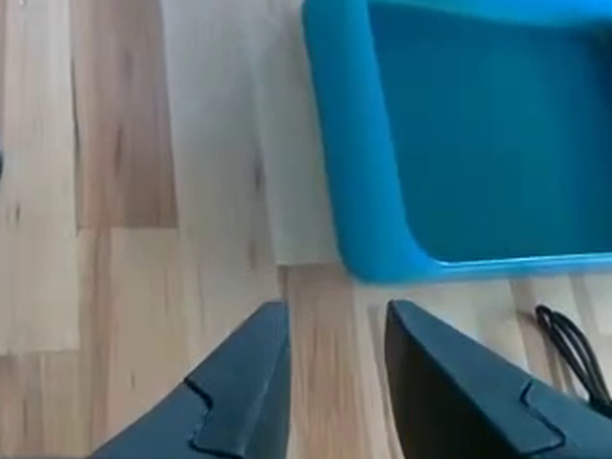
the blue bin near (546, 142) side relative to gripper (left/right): right
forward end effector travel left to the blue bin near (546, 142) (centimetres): 28
